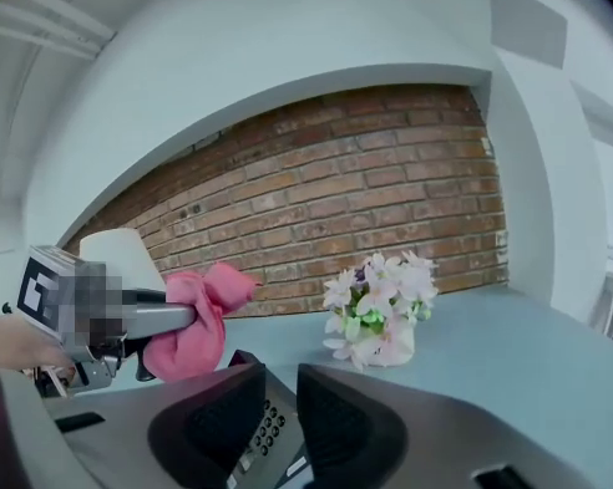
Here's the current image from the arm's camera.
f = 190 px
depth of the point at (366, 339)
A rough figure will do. 24 cm
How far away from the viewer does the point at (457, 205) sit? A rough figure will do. 49 cm
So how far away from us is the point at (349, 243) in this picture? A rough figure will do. 55 cm
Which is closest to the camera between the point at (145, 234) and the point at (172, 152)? the point at (172, 152)
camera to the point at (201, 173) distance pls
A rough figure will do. 61 cm
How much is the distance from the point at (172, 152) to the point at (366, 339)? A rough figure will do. 79 cm
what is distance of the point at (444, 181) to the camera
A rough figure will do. 49 cm
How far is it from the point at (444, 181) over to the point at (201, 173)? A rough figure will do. 79 cm
